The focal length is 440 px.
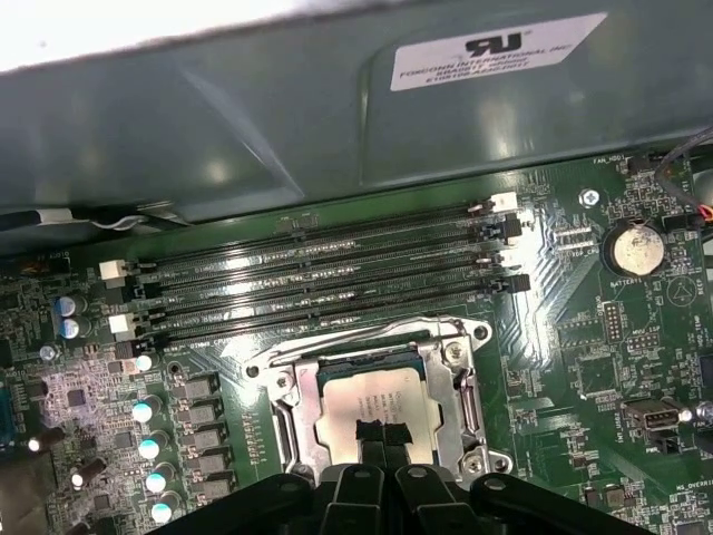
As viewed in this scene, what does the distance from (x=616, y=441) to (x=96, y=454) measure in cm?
22.1

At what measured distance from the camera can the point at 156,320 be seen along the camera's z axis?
0.177 m

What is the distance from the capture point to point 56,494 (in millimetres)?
186

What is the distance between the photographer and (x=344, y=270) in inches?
7.11

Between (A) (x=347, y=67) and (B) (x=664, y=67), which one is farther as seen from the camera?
(B) (x=664, y=67)

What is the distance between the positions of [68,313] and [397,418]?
13.8cm

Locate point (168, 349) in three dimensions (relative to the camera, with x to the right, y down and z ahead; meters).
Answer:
(-0.078, 0.032, 0.183)

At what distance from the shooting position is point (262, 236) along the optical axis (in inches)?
7.12

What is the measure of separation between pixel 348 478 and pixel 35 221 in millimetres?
120

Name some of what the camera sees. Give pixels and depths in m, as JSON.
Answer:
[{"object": "socket", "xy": [452, 368], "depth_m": 0.177}, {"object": "cpu", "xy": [373, 417], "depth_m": 0.176}, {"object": "motherboard", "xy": [625, 334], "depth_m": 0.183}]

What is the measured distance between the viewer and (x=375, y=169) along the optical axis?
0.482ft

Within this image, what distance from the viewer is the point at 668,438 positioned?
17.6cm

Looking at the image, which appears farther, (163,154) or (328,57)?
(163,154)

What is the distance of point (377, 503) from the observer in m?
0.098

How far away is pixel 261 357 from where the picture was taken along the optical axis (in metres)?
0.183

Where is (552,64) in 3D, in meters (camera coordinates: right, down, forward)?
(0.035, -0.037, 0.078)

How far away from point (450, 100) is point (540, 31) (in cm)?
2.5

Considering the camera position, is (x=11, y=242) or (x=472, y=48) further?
(x=11, y=242)
